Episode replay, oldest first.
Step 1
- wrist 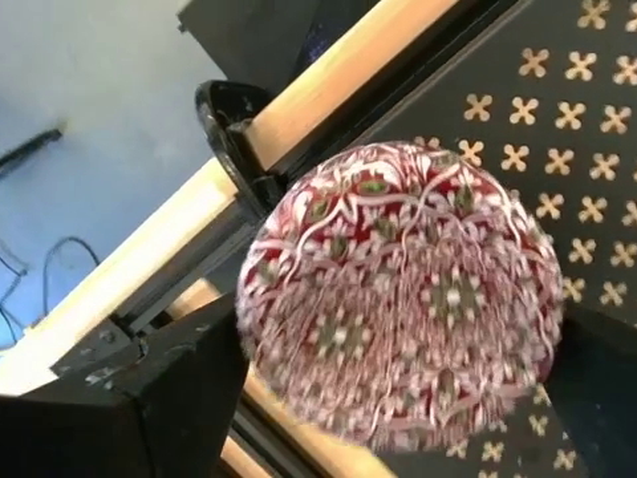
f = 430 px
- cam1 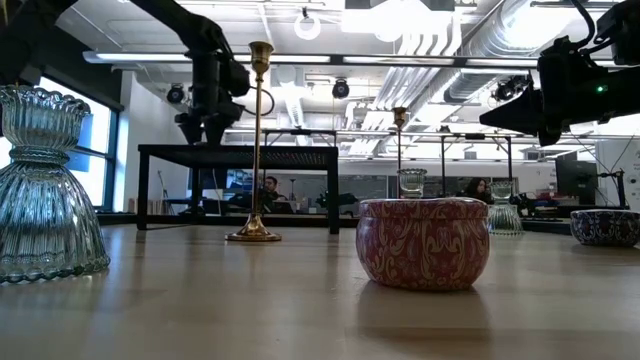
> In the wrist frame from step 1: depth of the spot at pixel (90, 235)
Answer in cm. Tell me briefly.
Approximately 126.5 cm.
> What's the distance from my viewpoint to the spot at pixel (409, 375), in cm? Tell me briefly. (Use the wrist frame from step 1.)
8.6 cm.
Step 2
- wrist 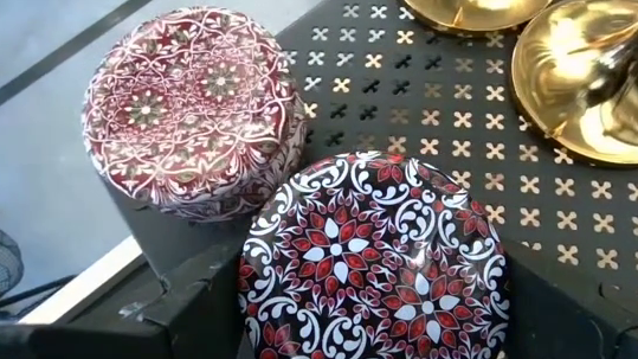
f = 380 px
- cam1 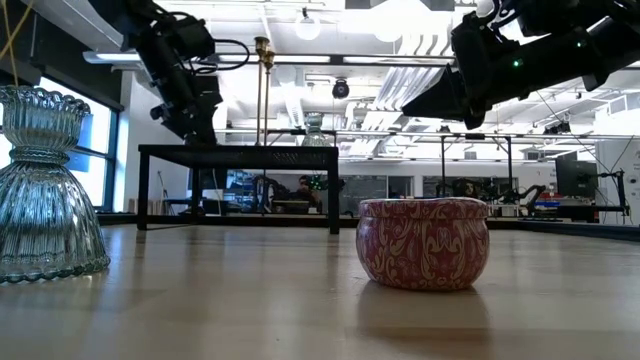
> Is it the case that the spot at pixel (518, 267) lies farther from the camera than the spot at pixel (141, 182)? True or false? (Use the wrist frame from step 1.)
false
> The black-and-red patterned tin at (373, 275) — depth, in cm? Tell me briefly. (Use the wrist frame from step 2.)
Estimated at 7.9 cm.
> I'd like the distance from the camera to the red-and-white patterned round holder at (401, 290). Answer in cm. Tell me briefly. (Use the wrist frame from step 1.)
Its depth is about 8.4 cm.
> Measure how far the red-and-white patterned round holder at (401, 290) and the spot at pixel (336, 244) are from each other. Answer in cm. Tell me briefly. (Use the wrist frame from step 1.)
Around 1.6 cm.
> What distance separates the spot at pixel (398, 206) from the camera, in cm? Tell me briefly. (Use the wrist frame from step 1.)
8.0 cm from the camera.
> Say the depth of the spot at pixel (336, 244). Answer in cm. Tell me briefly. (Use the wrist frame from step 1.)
That's 8.3 cm.
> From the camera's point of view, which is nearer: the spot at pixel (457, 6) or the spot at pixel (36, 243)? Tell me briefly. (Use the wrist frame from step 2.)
The nearer one is the spot at pixel (457, 6).
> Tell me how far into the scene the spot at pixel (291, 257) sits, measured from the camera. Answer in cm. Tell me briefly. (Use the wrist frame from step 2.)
8.2 cm, roughly.
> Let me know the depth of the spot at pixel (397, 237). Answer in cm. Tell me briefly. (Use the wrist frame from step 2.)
8.1 cm from the camera.
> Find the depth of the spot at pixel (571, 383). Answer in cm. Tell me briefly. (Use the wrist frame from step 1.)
Roughly 8.2 cm.
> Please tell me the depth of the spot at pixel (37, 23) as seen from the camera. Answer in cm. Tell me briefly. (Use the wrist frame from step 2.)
155.4 cm, roughly.
